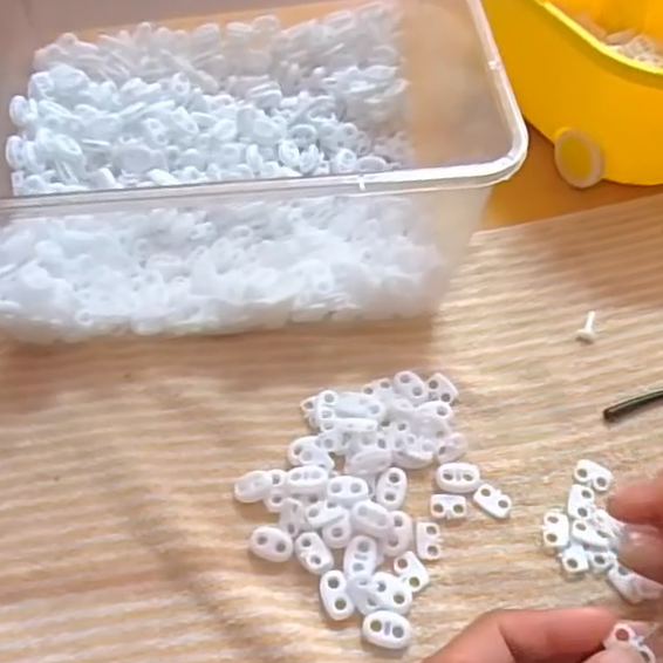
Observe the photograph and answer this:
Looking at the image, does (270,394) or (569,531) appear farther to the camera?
(270,394)

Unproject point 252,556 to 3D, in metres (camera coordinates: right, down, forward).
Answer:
(-0.039, 0.112, 0.349)

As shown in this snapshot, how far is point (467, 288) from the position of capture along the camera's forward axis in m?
0.439

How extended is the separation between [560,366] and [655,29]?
31.5 centimetres

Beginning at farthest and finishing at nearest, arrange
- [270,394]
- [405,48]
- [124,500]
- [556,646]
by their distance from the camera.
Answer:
[405,48] → [270,394] → [124,500] → [556,646]

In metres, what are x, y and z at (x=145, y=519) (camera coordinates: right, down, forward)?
(-0.095, 0.096, 0.360)

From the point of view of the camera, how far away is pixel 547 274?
44.3 cm

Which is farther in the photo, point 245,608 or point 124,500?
point 124,500

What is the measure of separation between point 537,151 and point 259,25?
228mm

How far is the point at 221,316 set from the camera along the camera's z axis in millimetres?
401

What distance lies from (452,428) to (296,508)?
9.4cm

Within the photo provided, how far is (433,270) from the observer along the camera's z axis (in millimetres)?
394

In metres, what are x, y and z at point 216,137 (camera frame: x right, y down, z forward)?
(-0.079, -0.132, 0.480)

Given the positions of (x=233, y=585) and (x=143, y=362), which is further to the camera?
(x=143, y=362)

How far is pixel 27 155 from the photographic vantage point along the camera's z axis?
45.2 cm

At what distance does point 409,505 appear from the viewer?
1.188ft

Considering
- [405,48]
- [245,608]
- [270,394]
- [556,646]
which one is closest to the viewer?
[556,646]

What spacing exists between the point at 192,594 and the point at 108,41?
40.0cm

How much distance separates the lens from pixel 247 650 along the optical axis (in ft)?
1.066

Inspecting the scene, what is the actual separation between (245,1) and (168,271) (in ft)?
6.099

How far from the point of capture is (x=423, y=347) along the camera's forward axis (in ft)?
1.363

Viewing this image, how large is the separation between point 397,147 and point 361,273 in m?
0.126

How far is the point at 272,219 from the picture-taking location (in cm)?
46.2
